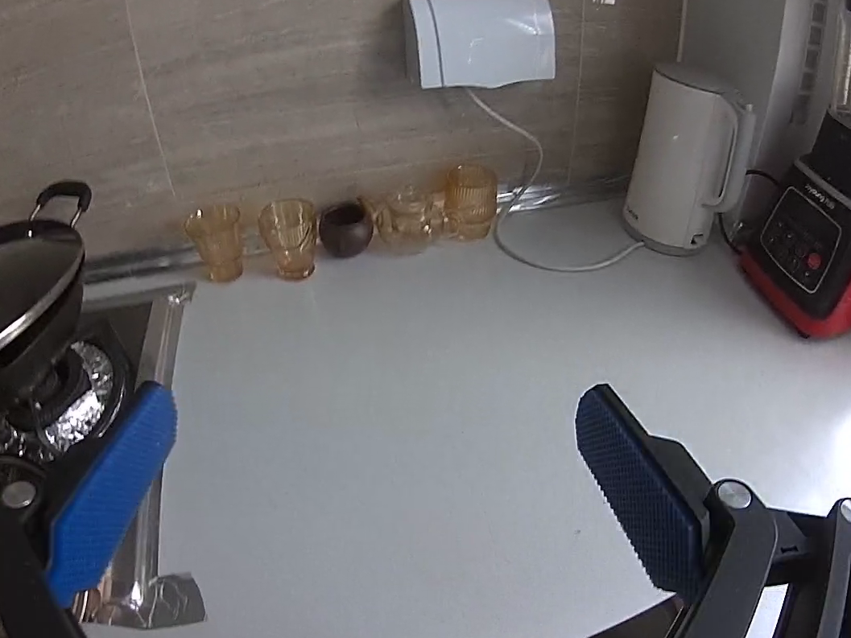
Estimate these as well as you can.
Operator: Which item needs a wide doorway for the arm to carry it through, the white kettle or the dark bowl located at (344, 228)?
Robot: the white kettle
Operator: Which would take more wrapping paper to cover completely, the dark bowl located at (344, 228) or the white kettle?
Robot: the white kettle
